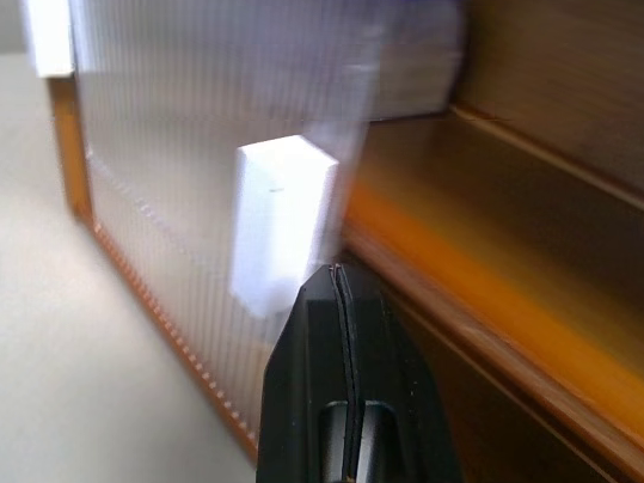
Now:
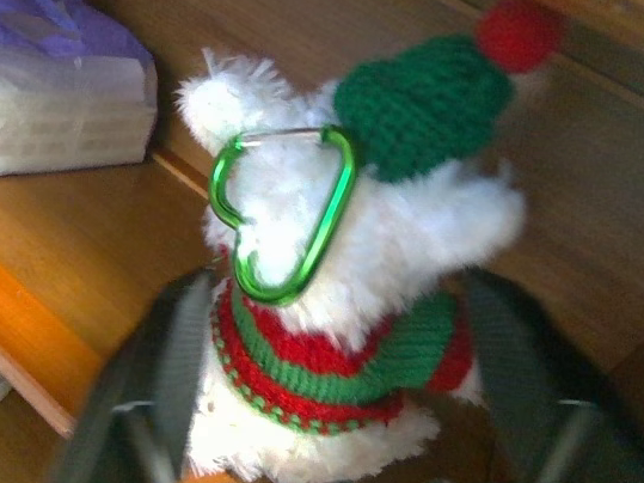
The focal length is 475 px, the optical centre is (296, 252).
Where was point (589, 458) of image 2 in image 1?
on the gripper
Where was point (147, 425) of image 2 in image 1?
on the gripper
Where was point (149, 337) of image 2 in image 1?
on the gripper
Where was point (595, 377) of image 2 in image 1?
on the gripper
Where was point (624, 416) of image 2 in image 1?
on the gripper
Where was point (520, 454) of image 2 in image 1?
on the gripper
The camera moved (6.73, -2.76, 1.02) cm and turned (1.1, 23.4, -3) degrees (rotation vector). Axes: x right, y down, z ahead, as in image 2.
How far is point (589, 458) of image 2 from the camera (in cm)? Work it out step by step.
Match in image 1: it moves with the camera, so can't triangulate
Depth: about 7.1 cm
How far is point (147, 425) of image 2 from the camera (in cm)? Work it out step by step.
Match in image 1: it moves with the camera, so can't triangulate
Depth: about 7.3 cm
